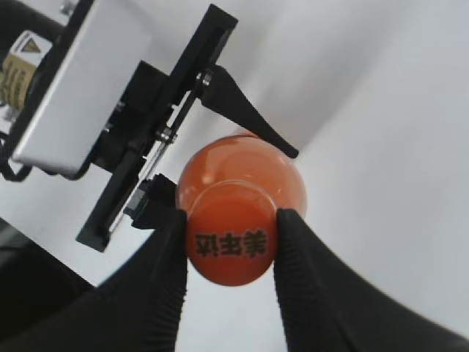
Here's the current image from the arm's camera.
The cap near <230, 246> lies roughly 1 cm from the fingertips.
